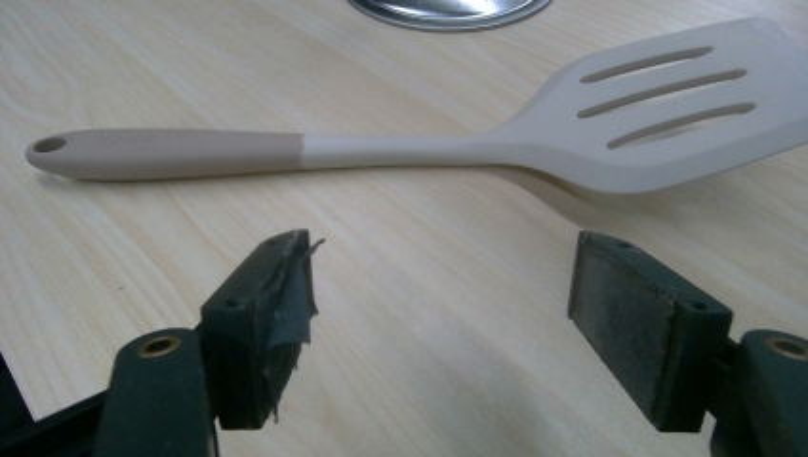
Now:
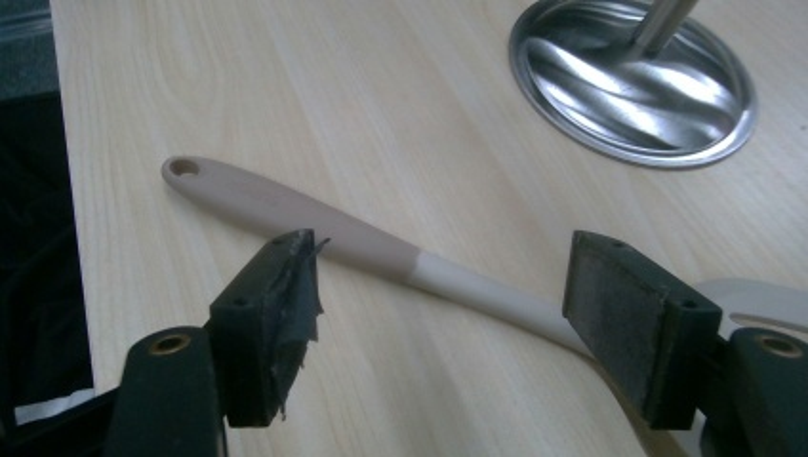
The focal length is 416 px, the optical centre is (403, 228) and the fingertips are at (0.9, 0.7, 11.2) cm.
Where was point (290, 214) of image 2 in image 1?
[169, 148]
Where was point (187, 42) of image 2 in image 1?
[29, 67]
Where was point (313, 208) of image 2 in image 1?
[187, 137]
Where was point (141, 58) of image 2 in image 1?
out of view
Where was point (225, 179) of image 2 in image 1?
[93, 140]
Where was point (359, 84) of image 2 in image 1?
[212, 49]
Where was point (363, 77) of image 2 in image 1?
[214, 43]
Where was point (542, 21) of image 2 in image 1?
out of view
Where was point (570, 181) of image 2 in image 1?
[427, 58]
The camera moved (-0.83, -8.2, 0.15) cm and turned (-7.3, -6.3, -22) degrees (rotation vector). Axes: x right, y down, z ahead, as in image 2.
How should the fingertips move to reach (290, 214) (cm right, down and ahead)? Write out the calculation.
In image 1: (169, 148)
Lens distortion: small
Without the rotation = (169, 148) rotated by (7.3, 6.3, 22) degrees = (272, 24)
Disparity in y = 24 - 214 = -190 px
Pixels from centre = 24 - 228 = -204 px
Depth = (focal length * move down - pixels from centre * move ahead) / disparity = (416 * (-8.2) - (-204) * 0.15) / (-190) = (-3411.2 - (-30.6)) / (-190) = -3380.6 / (-190) = 17.8 cm
Right of the camera = (x - centre x) * depth / focal length = (290 - 403) * 17.8 / 416 = -4.8 cm
Down from the camera = (y - centre y) * depth / focal length = (214 - 228) * 17.8 / 416 = -0.6 cm
Offset = (right, down, depth) - fingertips = (-4.8, -0.6, 17.8) - (0.9, 0.7, 11.2) = (-5.7, -1.3, 6.6) cm
Is that point where the fingertips would close? no
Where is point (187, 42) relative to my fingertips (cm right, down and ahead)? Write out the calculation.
In image 1: (29, 67)
Lens distortion: small
Without the rotation = (29, 67) rotated by (7.3, 6.3, 22) degrees = (173, -103)
Disparity in y = -103 - 42 = -145 px
Pixels from centre = -103 - 228 = -331 px
Depth = (focal length * move down - pixels from centre * move ahead) / disparity = (416 * (-8.2) - (-331) * 0.15) / (-145) = (-3411.2 - (-49.65)) / (-145) = -3361.55 / (-145) = 23.2 cm
Right of the camera: about -12.2 cm
Down from the camera: about -10.5 cm
Offset = (right, down, depth) - fingertips = (-12.2, -10.5, 23.2) - (0.9, 0.7, 11.2) = (-13.1, -11.2, 12.0) cm
Is that point where the fingertips would close? no
